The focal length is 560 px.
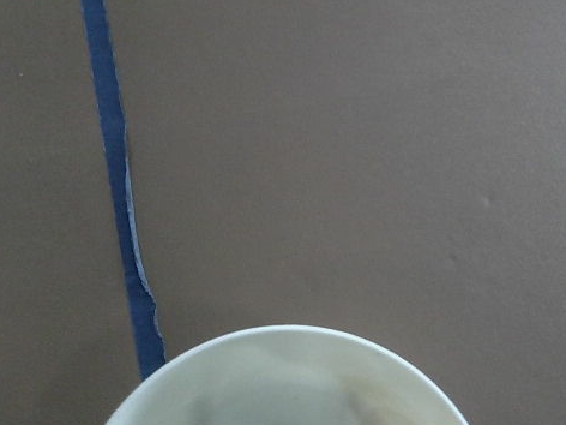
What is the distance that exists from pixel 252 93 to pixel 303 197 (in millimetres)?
50

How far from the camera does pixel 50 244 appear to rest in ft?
0.704

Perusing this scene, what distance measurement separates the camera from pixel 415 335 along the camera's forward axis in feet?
0.681

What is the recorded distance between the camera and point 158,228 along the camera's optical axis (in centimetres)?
21.7

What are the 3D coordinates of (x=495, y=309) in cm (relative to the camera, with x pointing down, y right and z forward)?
(3.7, 8.3, 21.1)

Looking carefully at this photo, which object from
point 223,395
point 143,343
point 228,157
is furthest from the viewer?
point 228,157

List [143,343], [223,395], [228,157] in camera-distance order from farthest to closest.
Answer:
[228,157], [143,343], [223,395]

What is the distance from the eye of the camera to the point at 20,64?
0.236 m

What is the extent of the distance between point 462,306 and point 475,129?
0.076 metres

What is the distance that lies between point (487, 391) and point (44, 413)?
0.160 metres

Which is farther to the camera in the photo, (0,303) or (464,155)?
(464,155)

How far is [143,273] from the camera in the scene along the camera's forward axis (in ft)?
0.696

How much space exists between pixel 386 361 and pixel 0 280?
0.144 m

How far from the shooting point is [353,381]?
0.180m

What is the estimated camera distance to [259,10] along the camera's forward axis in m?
0.247

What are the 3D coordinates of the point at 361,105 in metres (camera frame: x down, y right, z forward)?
(-0.045, 0.033, 0.235)

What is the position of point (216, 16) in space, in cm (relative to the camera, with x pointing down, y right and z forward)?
(-8.4, -2.8, 24.5)

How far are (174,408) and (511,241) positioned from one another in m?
0.143

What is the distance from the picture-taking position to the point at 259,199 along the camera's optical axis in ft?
0.728

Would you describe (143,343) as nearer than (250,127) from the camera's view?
Yes

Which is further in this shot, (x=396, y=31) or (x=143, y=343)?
(x=396, y=31)

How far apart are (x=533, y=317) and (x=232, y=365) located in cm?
12.0

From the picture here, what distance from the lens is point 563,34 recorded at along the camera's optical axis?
0.813 ft
